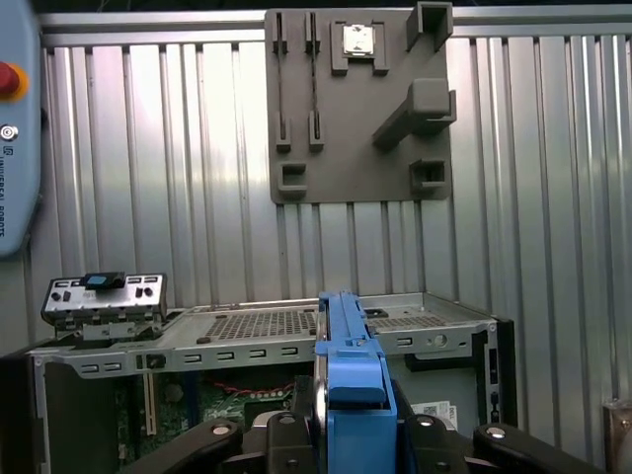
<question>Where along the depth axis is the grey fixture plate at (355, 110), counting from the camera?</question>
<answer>44.0 cm from the camera.</answer>
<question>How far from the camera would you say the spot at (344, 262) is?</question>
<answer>Looks like 44.8 cm.</answer>
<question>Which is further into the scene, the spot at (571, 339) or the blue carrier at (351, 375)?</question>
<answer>Farther: the spot at (571, 339)</answer>
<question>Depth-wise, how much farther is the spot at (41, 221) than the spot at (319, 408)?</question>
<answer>My estimate is 30.4 cm.</answer>
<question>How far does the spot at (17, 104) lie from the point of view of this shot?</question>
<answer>Roughly 38.8 cm from the viewpoint.</answer>
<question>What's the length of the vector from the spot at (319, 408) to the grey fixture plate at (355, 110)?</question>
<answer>Roughly 37.9 cm.</answer>
